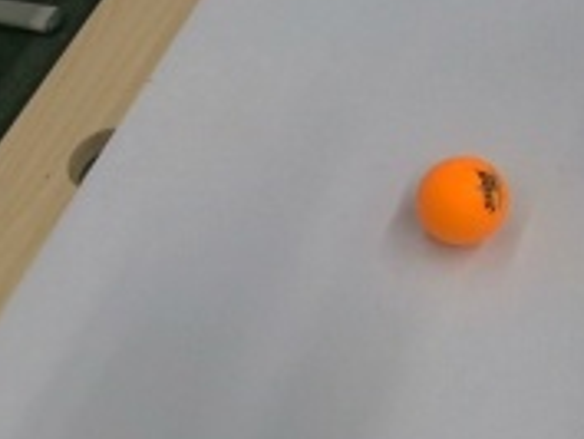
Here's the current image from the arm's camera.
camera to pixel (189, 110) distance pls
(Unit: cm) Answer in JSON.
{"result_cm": 43.4}
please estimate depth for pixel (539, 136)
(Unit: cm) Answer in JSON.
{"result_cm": 38.4}
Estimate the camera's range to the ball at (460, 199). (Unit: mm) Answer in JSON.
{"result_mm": 326}
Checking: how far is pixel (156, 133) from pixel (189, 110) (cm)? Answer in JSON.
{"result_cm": 2.5}
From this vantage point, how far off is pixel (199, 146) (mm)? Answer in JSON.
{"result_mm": 417}
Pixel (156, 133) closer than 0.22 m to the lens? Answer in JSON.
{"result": false}
